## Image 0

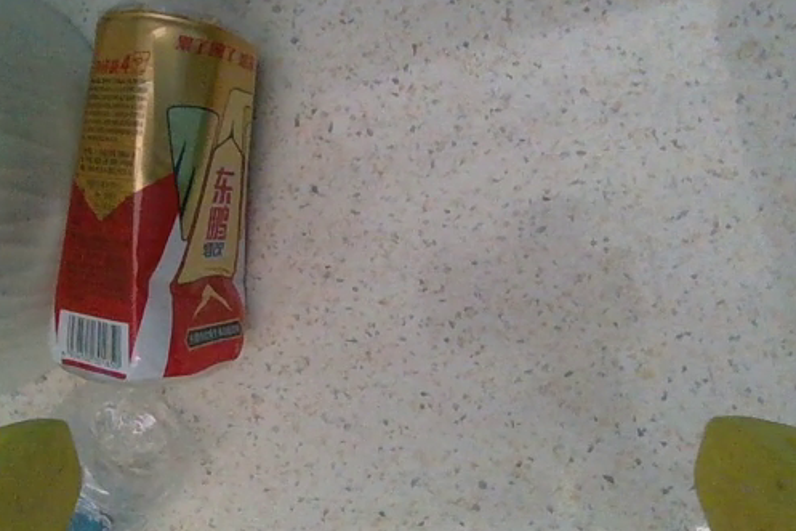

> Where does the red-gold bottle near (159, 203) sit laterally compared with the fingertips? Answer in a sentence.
Measured left/right from the fingertips, the red-gold bottle near (159, 203) sits 8.0 cm left.
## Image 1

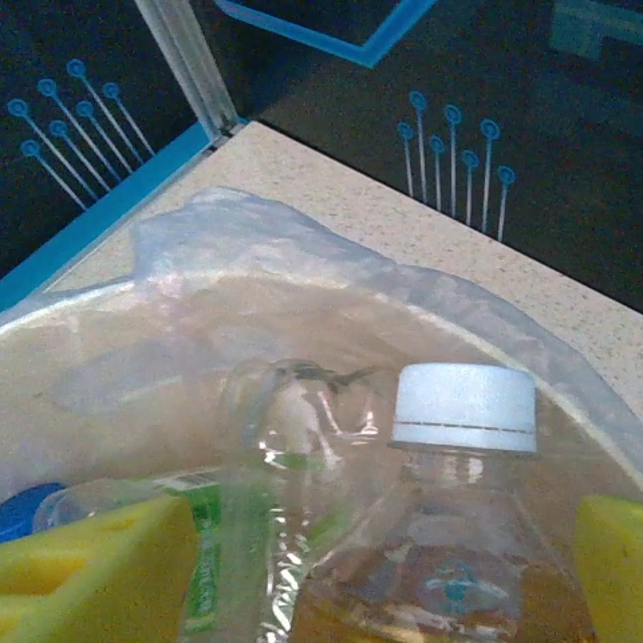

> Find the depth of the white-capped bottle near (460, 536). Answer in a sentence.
The scene depth at the white-capped bottle near (460, 536) is 11.1 cm.
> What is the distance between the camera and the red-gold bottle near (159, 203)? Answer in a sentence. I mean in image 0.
From where the picture was taken, the red-gold bottle near (159, 203) is about 22.6 cm away.
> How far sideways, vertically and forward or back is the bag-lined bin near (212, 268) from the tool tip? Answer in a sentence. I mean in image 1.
To touch the bag-lined bin near (212, 268), the robot must shift its gripper 4.9 cm left, 2.0 cm up and 7.6 cm forward.
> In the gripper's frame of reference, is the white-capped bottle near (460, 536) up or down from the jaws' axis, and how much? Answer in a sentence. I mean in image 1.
Looking through the wrist camera, the vertical separation between the gripper's forward line and the white-capped bottle near (460, 536) is 1.7 cm down.
